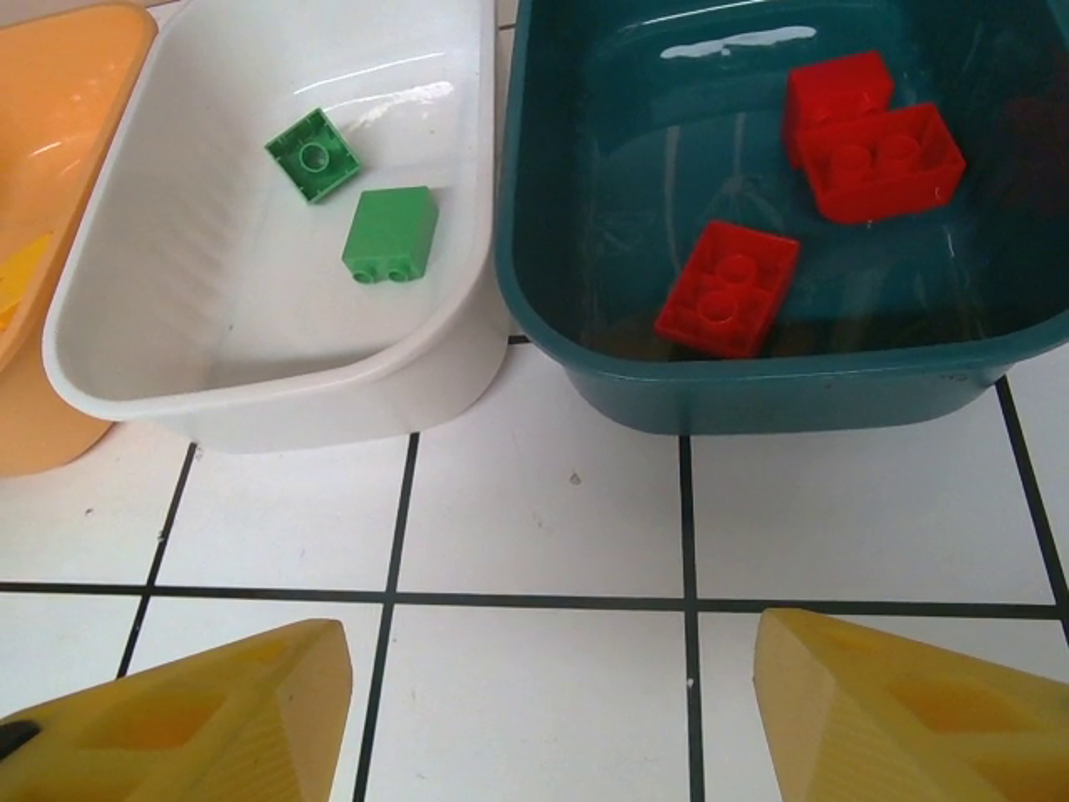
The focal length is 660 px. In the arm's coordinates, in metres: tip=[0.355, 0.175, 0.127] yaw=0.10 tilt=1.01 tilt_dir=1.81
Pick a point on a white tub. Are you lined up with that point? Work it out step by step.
White tub: at (209, 316)
Where the gripper would land if lowered vertically: (639, 723)
Offset right in the picture ≈ -0.173 m
Offset up in the picture ≈ 0.167 m
Picture right, in the arm's axes = (cos(yaw), sin(yaw)) = (cos(0.10), sin(0.10)) = (0.995, 0.100)
Picture up, in the arm's axes = (-sin(yaw), cos(yaw)) = (-0.100, 0.995)
Move = offset right · picture right + offset up · picture up = -0.173 · (0.995, 0.100) + 0.167 · (-0.100, 0.995) = (-0.189, 0.149) m
New position = tip + move = (0.355, 0.175) + (-0.189, 0.149) = (0.166, 0.324) m
Distance to move = √((-0.189)² + 0.149²) = 0.241 m
Lined up (within 0.02 m)? 0.241 ≥ 0.02, so no
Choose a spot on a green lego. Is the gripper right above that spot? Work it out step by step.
Green lego: at (391, 234)
Where the gripper would land if lowered vertically: (639, 723)
Offset right in the picture ≈ -0.083 m
Offset up in the picture ≈ 0.185 m
Picture right, in the arm's axes = (cos(yaw), sin(yaw)) = (cos(0.10), sin(0.10)) = (0.995, 0.100)
Picture up, in the arm's axes = (-sin(yaw), cos(yaw)) = (-0.100, 0.995)
Move = offset right · picture right + offset up · picture up = -0.083 · (0.995, 0.100) + 0.185 · (-0.100, 0.995) = (-0.101, 0.176) m
New position = tip + move = (0.355, 0.175) + (-0.101, 0.176) = (0.254, 0.351) m
Distance to move = √((-0.101)² + 0.176²) = 0.203 m
Lined up (within 0.02 m)? 0.203 ≥ 0.02, so no
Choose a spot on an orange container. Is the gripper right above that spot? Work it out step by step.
Orange container: at (64, 92)
Where the gripper would land if lowered vertically: (639, 723)
Offset right in the picture ≈ -0.283 m
Offset up in the picture ≈ 0.322 m
Picture right, in the arm's axes = (cos(yaw), sin(yaw)) = (cos(0.10), sin(0.10)) = (0.995, 0.100)
Picture up, in the arm's axes = (-sin(yaw), cos(yaw)) = (-0.100, 0.995)
Move = offset right · picture right + offset up · picture up = -0.283 · (0.995, 0.100) + 0.322 · (-0.100, 0.995) = (-0.314, 0.292) m
New position = tip + move = (0.355, 0.175) + (-0.314, 0.292) = (0.041, 0.467) m
Distance to move = √((-0.314)² + 0.292²) = 0.429 m
Lined up (within 0.02 m)? 0.429 ≥ 0.02, so no
